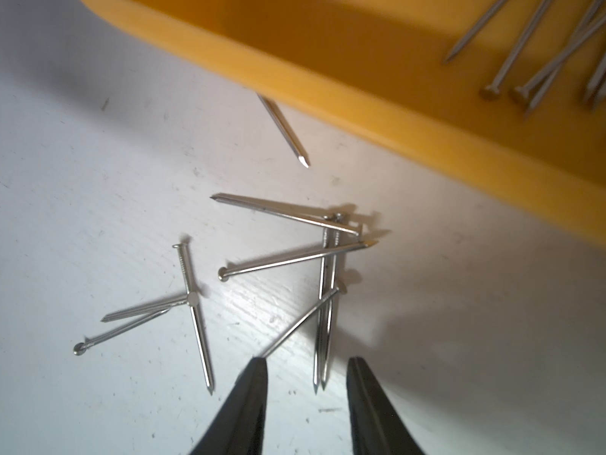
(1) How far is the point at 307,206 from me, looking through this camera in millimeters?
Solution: 110
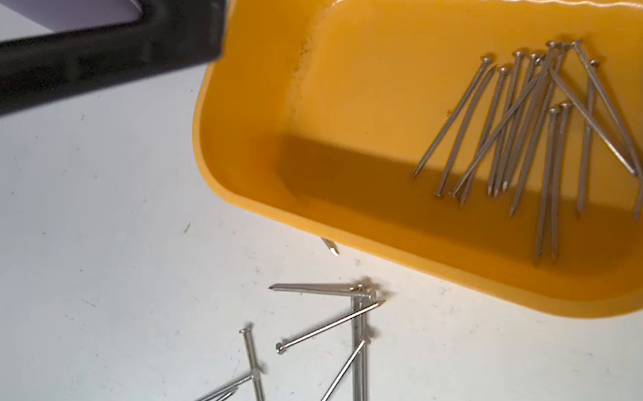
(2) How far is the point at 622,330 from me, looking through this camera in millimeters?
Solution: 197
